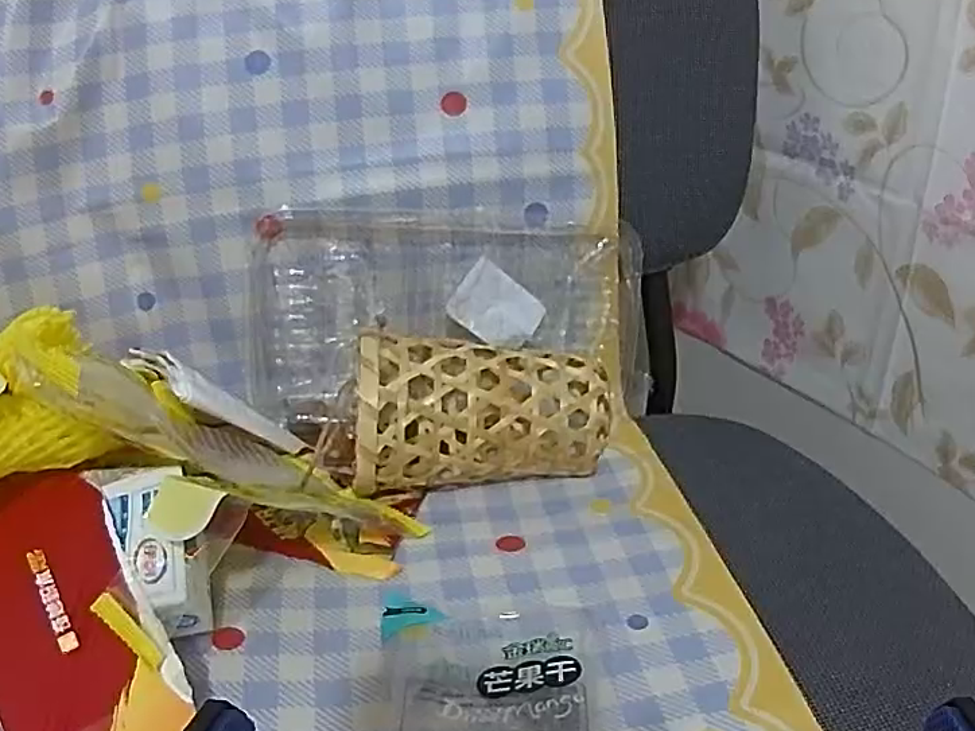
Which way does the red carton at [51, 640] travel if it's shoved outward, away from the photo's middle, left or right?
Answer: Left.
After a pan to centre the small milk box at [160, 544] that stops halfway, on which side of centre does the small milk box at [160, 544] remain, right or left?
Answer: Left.
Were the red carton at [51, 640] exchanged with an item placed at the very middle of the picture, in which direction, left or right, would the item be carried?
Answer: Left.
